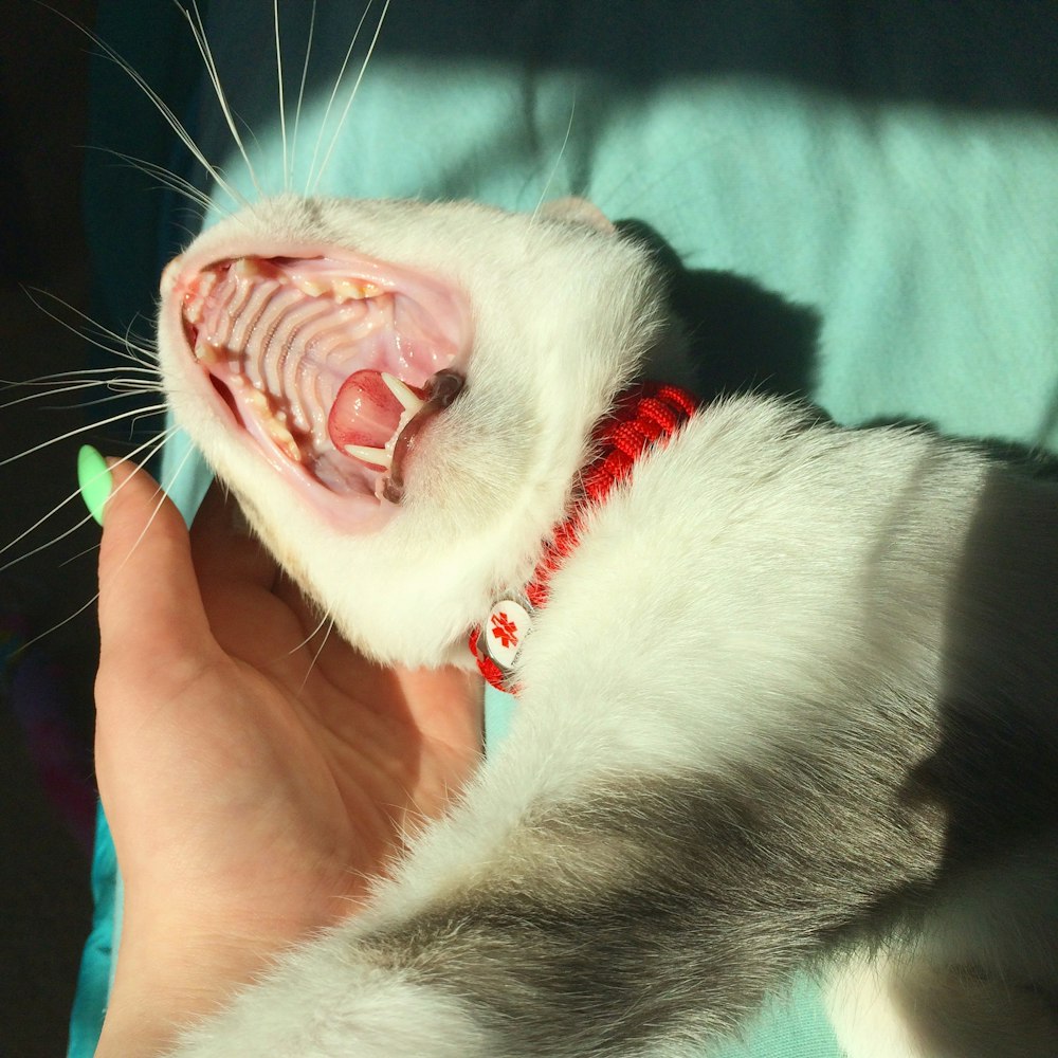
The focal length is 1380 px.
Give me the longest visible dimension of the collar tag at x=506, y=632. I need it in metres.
Estimated 0.012 m.

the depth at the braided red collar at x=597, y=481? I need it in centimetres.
Depth: 25.0 cm.

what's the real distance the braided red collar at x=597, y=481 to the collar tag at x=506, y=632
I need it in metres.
Just about 0.032 m.

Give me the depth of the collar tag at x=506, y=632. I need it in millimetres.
Depth: 253 mm.

